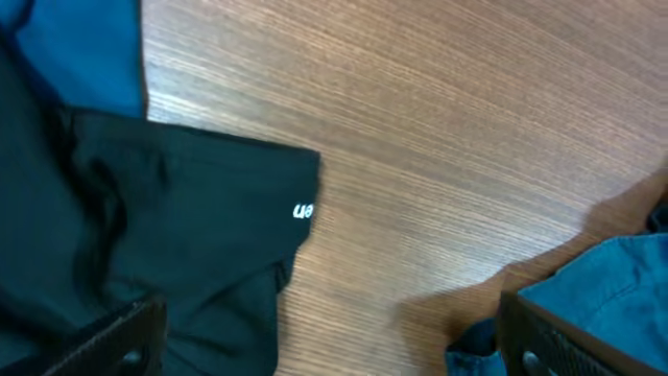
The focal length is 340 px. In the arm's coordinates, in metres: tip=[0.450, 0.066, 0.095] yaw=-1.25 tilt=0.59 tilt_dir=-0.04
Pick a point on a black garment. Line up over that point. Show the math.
Black garment: at (147, 204)
Where the gripper would land: (291, 262)
Gap right in the picture ~ -0.075 m
Gap up in the picture ~ 0.031 m
Picture right, in the arm's axes = (cos(yaw), sin(yaw)) = (cos(-1.25), sin(-1.25)) = (0.315, -0.949)
Picture up, in the arm's axes = (-sin(yaw), cos(yaw)) = (0.949, 0.315)
Move = gap right * picture right + gap up * picture up = -0.075 * (0.315, -0.949) + 0.031 * (0.949, 0.315) = (0.006, 0.081) m
New position = tip + move = (0.450, 0.066) + (0.006, 0.081) = (0.456, 0.147) m
Length of the move = sqrt(0.006**2 + 0.081**2) = 0.081 m
Already lined up (within 0.02 m)? 0.081 >= 0.02, so no
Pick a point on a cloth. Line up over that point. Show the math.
Cloth: at (606, 291)
Where the gripper would land: (291, 262)
Gap right in the picture ~ 0.226 m
Gap up in the picture ~ -0.024 m
Picture right, in the arm's axes = (cos(yaw), sin(yaw)) = (cos(-1.25), sin(-1.25)) = (0.315, -0.949)
Picture up, in the arm's axes = (-sin(yaw), cos(yaw)) = (0.949, 0.315)
Move = gap right * picture right + gap up * picture up = 0.226 * (0.315, -0.949) + (-0.024) * (0.949, 0.315) = (0.048, -0.222) m
New position = tip + move = (0.450, 0.066) + (0.048, -0.222) = (0.498, -0.156) m
Length of the move = sqrt(0.048**2 + (-0.222)**2) = 0.227 m
Already lined up (within 0.02 m)? 0.227 >= 0.02, so no
